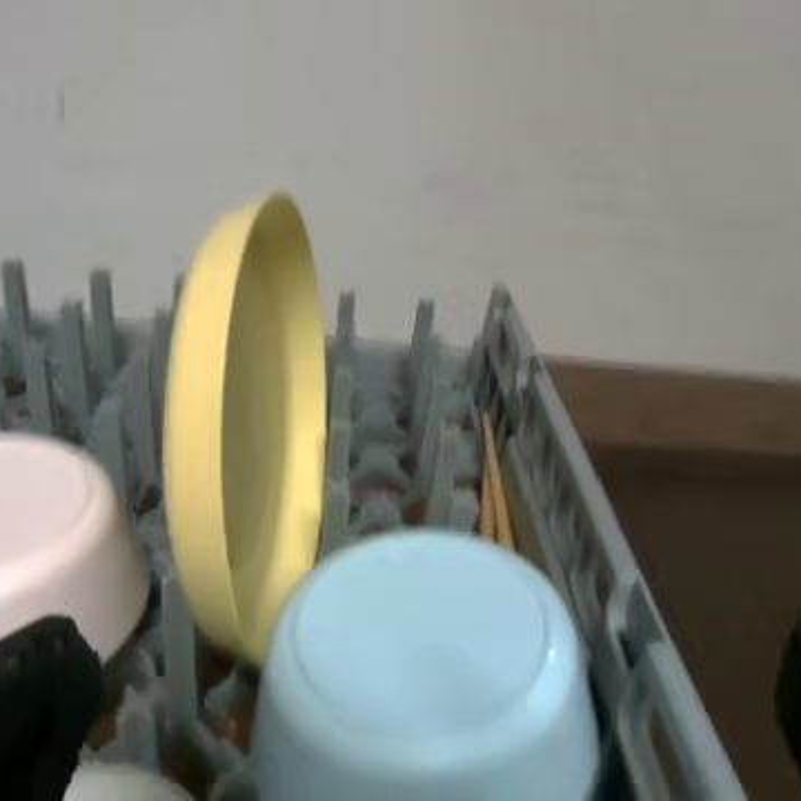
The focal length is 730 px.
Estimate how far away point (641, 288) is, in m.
0.635
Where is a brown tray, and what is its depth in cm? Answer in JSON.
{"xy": [768, 544], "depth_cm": 46.6}
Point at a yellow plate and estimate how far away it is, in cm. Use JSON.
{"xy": [245, 401], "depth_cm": 32.9}
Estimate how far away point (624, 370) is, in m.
0.666
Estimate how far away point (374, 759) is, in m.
0.204
